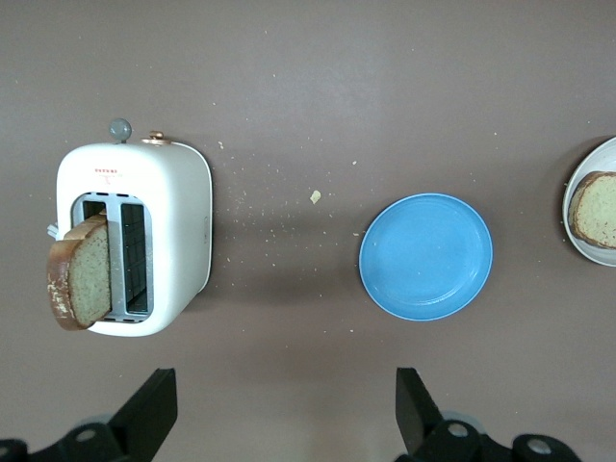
What distance separates pixel <228, 246> from pixel <513, 412> (centimeters)? Round it.
56 centimetres
I'd like the distance from the camera to pixel <565, 416>. Give it in centimeters. Round it.
64 centimetres
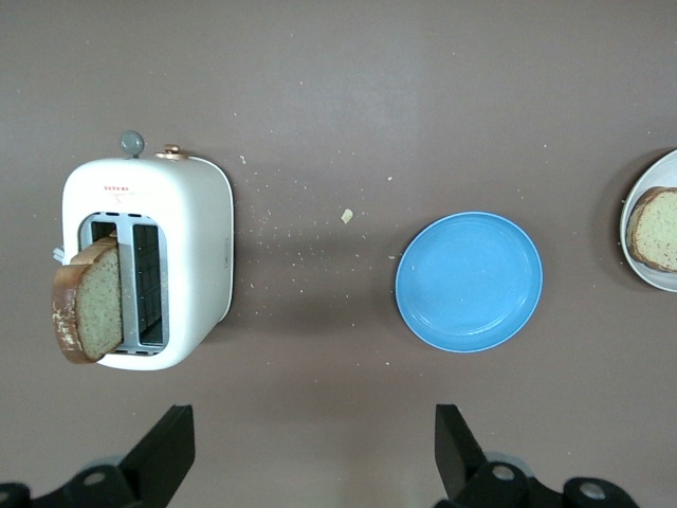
What distance separates pixel <496, 445> from pixel <335, 46> (centimeters)? Round it.
62 centimetres
I'd like the distance from the camera to pixel <496, 445>. Give it in centimeters. Round it.
63 centimetres
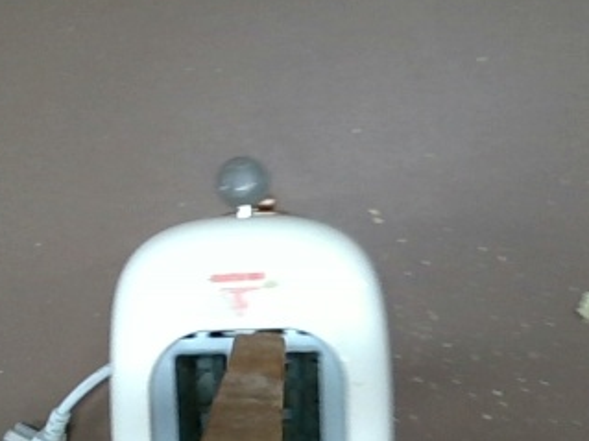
What distance separates pixel <440, 209> from pixel <305, 312> (centimeters)? Round it.
19 centimetres
I'd like the distance from the camera to pixel <135, 47>. Give it in centimeters. Round it.
48 centimetres
